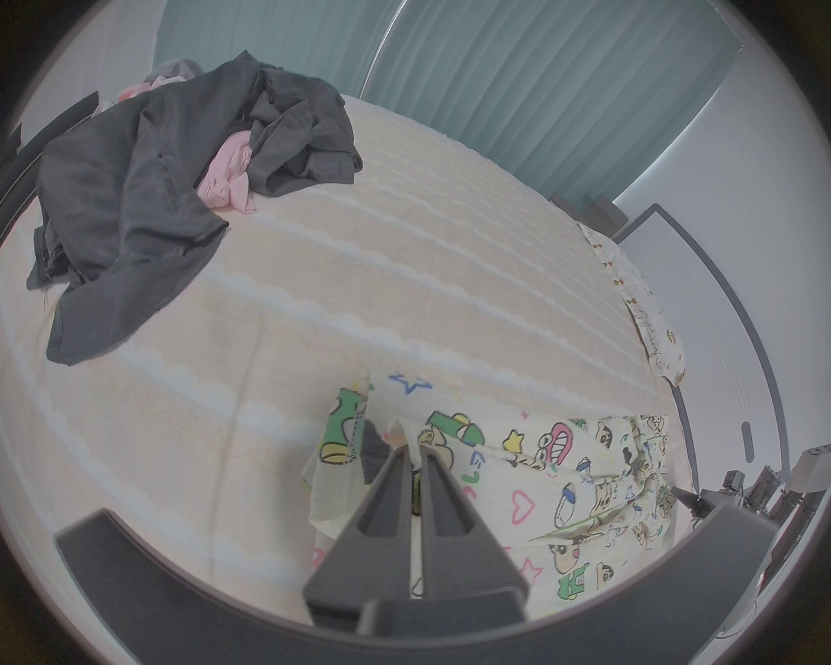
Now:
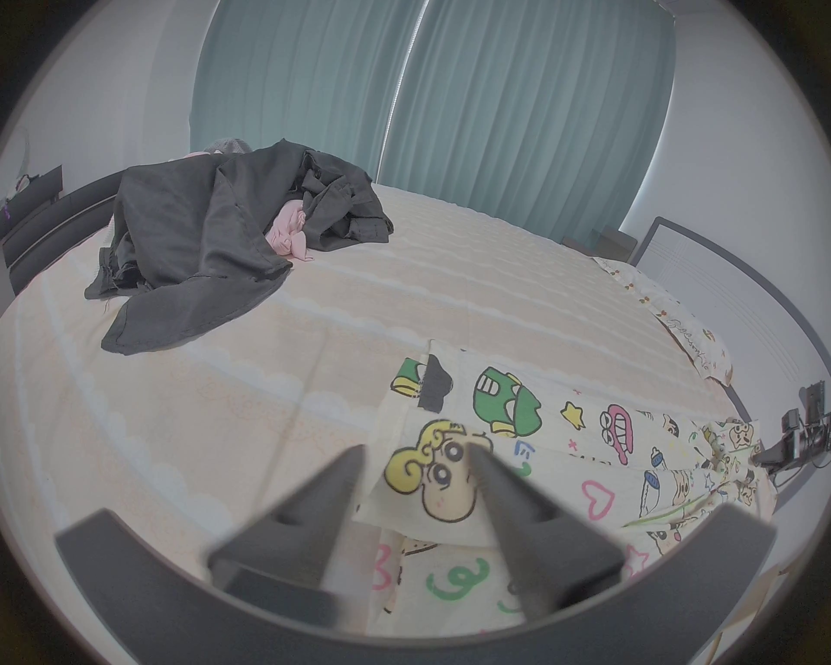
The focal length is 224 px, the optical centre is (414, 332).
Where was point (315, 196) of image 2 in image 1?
[266, 126]
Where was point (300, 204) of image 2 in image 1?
[246, 137]
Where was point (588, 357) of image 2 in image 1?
[545, 353]
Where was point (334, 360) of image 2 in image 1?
[269, 361]
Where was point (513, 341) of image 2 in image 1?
[471, 332]
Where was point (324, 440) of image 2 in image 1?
[262, 457]
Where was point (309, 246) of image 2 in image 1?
[253, 191]
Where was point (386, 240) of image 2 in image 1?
[350, 181]
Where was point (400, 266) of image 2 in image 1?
[359, 222]
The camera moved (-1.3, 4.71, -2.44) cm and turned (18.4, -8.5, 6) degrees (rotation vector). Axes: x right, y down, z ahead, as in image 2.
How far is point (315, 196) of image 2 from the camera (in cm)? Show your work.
Same point in image 1: (266, 126)
Lens distortion: too large to triangulate
Depth ≈ 27.1 cm
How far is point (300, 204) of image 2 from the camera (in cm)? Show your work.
Same point in image 1: (246, 137)
Lens distortion: too large to triangulate
Depth ≈ 25.2 cm
